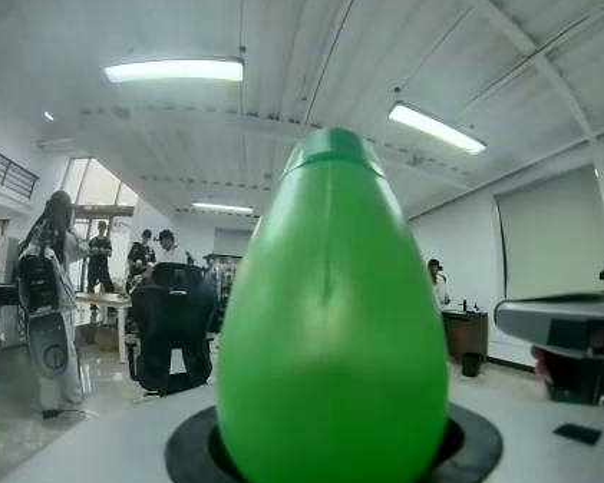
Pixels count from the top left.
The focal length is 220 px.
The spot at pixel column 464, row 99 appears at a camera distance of 163.0cm.
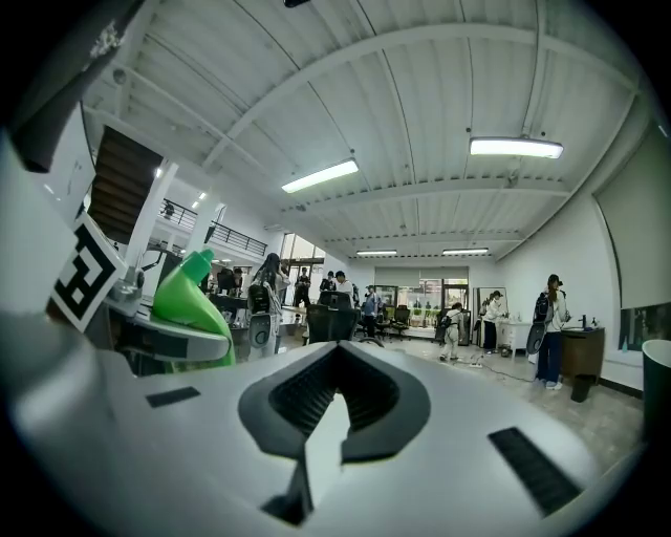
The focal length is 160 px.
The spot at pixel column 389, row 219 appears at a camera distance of 329.9cm.
